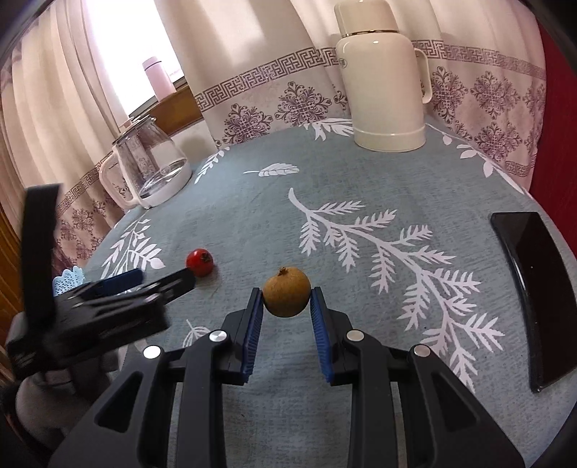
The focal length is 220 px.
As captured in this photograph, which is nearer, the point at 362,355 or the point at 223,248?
the point at 362,355

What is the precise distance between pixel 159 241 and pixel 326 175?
0.871 feet

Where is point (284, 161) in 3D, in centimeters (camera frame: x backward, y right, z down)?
(-35.2, -0.4, -12.6)

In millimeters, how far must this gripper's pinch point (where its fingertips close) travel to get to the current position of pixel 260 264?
84

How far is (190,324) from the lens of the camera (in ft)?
0.592

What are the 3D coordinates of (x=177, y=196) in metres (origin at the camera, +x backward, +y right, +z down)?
(-0.409, -0.222, -0.083)

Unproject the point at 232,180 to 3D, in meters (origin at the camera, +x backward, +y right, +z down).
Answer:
(-0.362, -0.092, -0.097)

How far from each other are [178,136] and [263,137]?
313 mm

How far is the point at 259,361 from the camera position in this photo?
13.9cm

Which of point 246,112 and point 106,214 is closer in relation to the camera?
point 246,112

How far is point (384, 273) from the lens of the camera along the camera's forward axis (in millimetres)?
158

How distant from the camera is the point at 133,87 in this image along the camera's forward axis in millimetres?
561

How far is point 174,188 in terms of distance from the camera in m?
0.440

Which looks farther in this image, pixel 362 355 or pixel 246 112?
pixel 246 112

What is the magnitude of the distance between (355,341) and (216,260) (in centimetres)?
19.2

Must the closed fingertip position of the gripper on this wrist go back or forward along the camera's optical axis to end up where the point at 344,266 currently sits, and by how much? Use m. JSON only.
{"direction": "forward", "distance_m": 0.045}

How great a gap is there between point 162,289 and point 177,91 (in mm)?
640

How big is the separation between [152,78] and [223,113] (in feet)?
0.991

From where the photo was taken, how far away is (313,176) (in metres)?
0.287

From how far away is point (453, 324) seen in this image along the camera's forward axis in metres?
0.109

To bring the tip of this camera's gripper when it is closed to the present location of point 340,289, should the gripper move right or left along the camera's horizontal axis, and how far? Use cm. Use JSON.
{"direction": "right", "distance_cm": 3.9}

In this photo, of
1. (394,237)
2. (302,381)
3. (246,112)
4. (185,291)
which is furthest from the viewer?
(246,112)

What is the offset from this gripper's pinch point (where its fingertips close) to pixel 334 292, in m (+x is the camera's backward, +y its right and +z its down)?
(-0.033, 0.035, 0.005)

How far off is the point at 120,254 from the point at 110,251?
0.181ft

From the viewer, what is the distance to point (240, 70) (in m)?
0.432

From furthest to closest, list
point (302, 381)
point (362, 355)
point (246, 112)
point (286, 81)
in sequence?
point (246, 112) > point (286, 81) > point (302, 381) > point (362, 355)

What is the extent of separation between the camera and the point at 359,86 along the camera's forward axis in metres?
0.248
